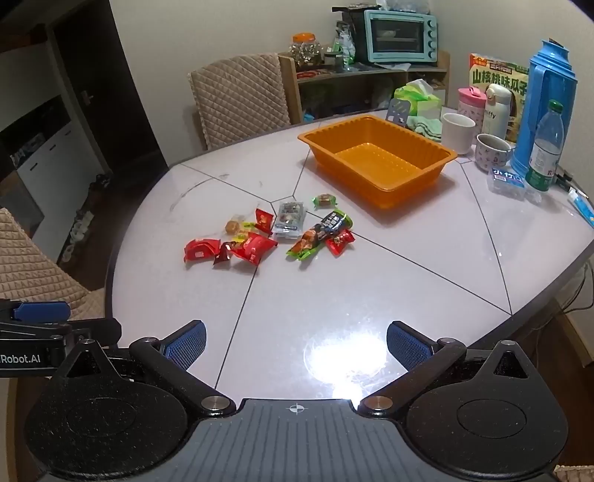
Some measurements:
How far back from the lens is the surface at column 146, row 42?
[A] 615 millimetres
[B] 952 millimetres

[B]

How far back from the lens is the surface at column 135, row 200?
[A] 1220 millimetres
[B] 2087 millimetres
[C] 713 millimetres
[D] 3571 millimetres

[B]

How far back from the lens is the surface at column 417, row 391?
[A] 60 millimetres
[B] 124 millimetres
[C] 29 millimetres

[A]

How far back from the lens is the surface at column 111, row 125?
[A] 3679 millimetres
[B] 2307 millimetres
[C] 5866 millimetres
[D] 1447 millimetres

[B]

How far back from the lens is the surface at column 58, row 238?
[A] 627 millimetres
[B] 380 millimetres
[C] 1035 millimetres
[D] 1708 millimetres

[D]

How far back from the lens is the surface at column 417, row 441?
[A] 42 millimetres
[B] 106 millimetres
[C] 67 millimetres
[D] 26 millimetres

[A]

